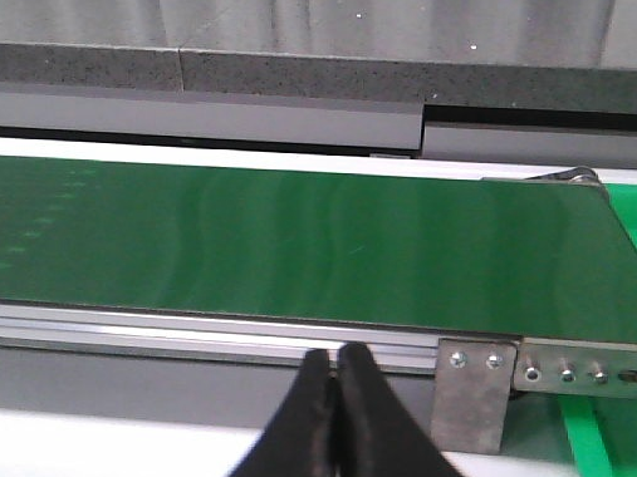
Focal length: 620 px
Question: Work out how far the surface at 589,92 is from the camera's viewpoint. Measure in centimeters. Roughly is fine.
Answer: 52 cm

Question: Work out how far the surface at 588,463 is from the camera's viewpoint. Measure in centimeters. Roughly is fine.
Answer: 26 cm

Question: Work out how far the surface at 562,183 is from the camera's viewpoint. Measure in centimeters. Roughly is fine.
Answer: 39 cm

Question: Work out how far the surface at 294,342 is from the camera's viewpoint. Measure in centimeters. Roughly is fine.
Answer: 28 cm

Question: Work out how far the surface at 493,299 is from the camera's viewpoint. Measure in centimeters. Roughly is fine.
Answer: 29 cm

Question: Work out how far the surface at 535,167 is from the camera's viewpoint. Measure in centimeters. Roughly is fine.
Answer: 57 cm

